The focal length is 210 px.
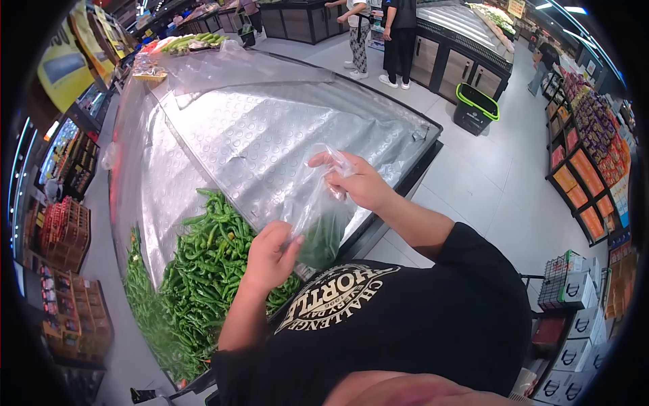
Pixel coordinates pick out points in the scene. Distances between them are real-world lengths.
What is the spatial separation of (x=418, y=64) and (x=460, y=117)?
80.7cm

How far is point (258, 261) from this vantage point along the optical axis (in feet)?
1.084

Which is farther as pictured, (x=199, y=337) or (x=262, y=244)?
(x=199, y=337)

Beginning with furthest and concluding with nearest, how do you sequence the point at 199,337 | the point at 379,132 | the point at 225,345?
1. the point at 379,132
2. the point at 199,337
3. the point at 225,345

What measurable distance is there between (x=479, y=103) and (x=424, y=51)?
0.827m

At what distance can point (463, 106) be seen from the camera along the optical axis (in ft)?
5.273

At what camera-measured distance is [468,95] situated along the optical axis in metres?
1.636

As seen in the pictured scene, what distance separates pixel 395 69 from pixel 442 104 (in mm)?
684

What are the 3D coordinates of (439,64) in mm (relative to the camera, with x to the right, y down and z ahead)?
(1263, -1521, 1712)

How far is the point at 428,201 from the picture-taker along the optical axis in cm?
161.8

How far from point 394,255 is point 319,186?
4.416 ft

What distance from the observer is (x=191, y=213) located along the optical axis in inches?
21.05

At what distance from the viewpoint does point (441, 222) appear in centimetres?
35.7

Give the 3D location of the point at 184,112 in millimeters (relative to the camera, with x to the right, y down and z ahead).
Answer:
(-476, -294, 533)

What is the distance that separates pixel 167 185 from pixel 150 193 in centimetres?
7.4

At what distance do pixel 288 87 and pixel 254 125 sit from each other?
1.019 feet

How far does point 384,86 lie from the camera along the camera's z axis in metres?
2.227

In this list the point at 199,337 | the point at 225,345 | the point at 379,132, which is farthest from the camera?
the point at 379,132

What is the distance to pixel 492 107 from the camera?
151.9cm

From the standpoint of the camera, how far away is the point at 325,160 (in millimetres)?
324

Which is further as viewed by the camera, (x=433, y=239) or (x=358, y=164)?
(x=433, y=239)

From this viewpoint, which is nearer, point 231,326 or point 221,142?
point 231,326

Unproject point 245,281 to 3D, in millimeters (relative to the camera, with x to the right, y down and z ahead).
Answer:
(-147, 147, 336)
